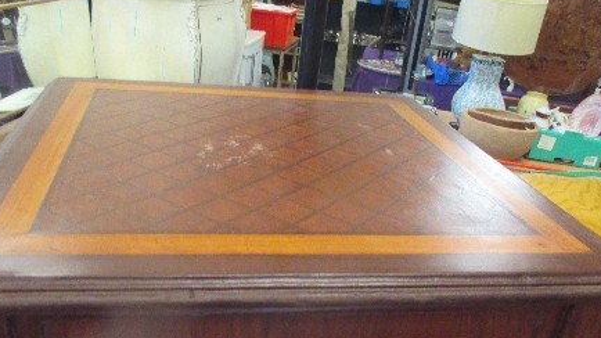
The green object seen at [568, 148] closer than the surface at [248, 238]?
no
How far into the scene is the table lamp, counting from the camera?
2.85m
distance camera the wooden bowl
2.49m
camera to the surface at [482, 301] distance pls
1.57m
